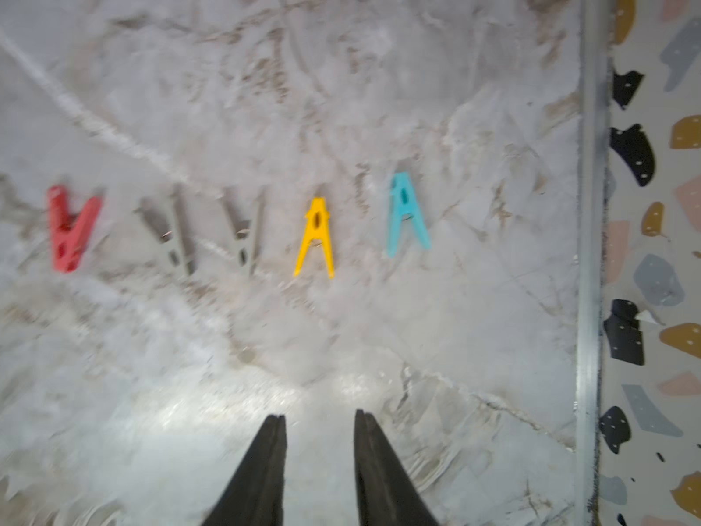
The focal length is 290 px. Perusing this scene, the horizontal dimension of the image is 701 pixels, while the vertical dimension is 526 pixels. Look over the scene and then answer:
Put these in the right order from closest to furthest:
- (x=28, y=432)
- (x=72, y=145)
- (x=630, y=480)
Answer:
1. (x=72, y=145)
2. (x=28, y=432)
3. (x=630, y=480)

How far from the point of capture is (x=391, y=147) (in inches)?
8.57

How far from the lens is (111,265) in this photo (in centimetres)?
20.4

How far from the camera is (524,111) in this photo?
0.227 meters

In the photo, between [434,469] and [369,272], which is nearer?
[369,272]

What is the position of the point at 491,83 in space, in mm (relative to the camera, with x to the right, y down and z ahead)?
(98, -118, 220)

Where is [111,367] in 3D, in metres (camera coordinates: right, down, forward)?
(-0.191, 0.078, 0.217)

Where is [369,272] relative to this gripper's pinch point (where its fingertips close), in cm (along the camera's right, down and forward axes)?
(2.3, -4.3, 13.7)

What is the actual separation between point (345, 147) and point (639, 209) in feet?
0.841

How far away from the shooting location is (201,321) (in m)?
0.220

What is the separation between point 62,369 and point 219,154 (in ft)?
0.667

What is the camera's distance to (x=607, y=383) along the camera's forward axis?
12.94 inches

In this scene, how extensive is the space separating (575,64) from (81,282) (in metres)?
0.390

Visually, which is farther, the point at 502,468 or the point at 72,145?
the point at 502,468

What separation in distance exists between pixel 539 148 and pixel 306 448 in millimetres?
289

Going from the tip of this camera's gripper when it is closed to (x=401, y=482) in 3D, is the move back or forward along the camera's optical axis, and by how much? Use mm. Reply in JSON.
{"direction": "back", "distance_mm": 27}

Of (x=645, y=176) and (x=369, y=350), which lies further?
(x=645, y=176)

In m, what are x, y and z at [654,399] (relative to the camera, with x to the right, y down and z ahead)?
(0.265, 0.112, 0.289)

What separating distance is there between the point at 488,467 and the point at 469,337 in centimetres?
11.9

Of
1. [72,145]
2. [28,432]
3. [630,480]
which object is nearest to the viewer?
[72,145]

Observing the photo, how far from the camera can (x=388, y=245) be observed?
9.05 inches

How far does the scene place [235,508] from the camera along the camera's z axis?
0.058 meters

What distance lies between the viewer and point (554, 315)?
0.259 m

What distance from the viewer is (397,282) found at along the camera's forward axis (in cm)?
23.6

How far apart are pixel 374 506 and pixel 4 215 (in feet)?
0.960

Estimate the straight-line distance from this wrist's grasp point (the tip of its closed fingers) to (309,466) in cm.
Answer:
19.9

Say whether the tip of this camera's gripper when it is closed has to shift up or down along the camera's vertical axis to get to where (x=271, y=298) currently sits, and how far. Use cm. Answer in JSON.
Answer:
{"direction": "up", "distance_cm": 2.4}
